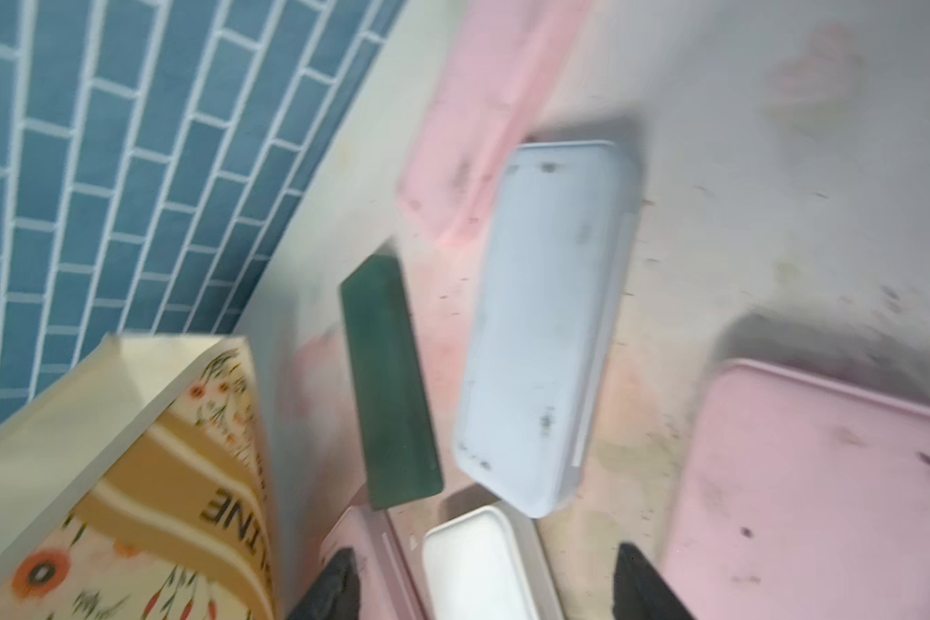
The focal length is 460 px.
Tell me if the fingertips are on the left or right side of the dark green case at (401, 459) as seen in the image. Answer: Right
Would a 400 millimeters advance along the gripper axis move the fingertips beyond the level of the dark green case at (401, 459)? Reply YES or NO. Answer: YES
